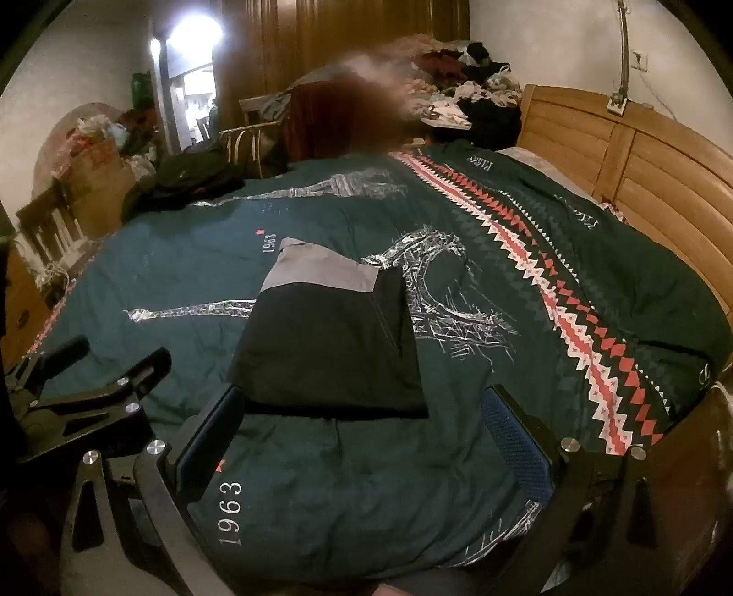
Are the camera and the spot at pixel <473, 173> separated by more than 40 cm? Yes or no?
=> yes
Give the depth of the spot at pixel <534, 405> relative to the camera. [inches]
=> about 12.2 in
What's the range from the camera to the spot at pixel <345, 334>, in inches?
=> about 15.8 in
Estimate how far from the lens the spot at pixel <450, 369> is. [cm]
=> about 37.8 cm
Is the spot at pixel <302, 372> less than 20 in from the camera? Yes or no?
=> yes
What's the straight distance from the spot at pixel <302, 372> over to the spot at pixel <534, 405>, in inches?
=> about 12.4 in
